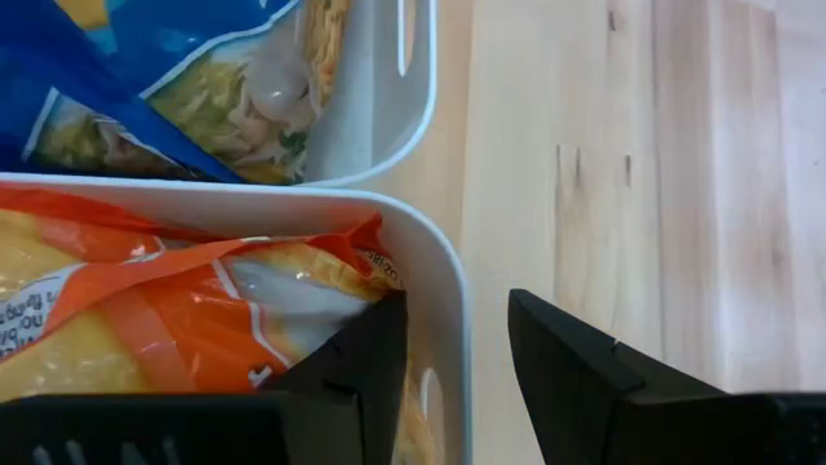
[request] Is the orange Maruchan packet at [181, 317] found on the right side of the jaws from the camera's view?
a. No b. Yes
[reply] a
